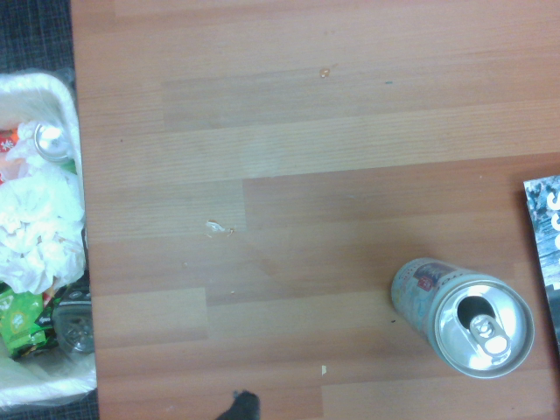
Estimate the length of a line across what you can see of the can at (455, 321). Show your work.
Physical size ≈ 5.0 cm
Endpoints: (433, 348), (493, 277)
Size in pixels = √((493 - 433)² + (348 - 277)²) = 93 px
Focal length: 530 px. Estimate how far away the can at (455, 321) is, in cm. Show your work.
Depth = focal length · physical size / size in pixels = 530 · 5.0 / 93 = 28.5 cm
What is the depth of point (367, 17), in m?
0.440
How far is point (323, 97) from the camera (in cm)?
43.7
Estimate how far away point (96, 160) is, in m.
0.438
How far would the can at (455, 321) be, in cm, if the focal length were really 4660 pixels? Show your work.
Depth = focal length · physical size / size in pixels = 4660 · 5.0 / 93 = 250.5 cm
